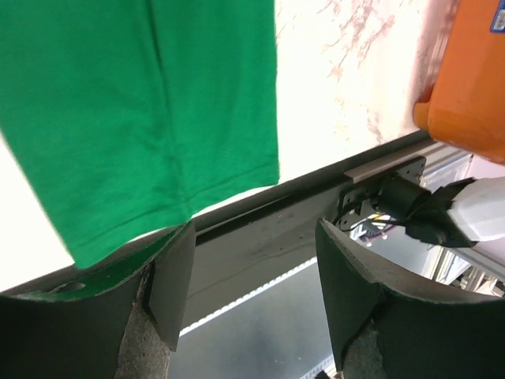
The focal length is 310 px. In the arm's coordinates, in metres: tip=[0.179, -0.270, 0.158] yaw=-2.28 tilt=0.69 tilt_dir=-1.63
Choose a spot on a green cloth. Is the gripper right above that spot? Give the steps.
Green cloth: pixel (137, 104)
Where the gripper would land: (158, 145)
Gap right in the picture ≈ -0.011 m
Gap up in the picture ≈ 0.036 m
Picture right, in the arm's axes = (cos(yaw), sin(yaw)) = (cos(-2.28), sin(-2.28)) = (-0.651, -0.759)
Picture up, in the arm's axes = (-sin(yaw), cos(yaw)) = (0.759, -0.651)
Move = gap right * picture right + gap up * picture up = -0.011 * (-0.651, -0.759) + 0.036 * (0.759, -0.651) = (0.034, -0.015) m
Target = tip + move = (0.179, -0.270) + (0.034, -0.015) = (0.213, -0.285) m
Distance to move = sqrt(0.034^2 + (-0.015)^2) = 0.037 m
Lined up (within 0.02 m)? 0.037 >= 0.02, so no
